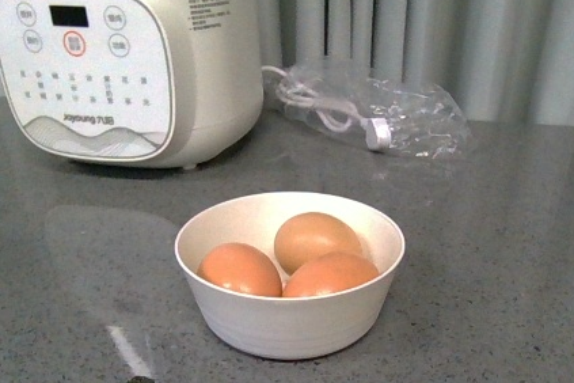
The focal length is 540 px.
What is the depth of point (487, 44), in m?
0.65
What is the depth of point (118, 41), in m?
0.41
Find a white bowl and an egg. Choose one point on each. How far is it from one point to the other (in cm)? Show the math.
White bowl: at (274, 327), depth ~ 25.0 cm
Egg: at (238, 266), depth ~ 27.0 cm
Offset across the image ~ 3.5 cm
Depth offset = 27.0 - 25.0 = 2.0 cm
Straight-line distance = sqrt(offset across the image**2 + depth offset**2) = sqrt(3.5**2 + 2.0**2) = 4.0 cm
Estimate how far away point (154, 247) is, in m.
0.38
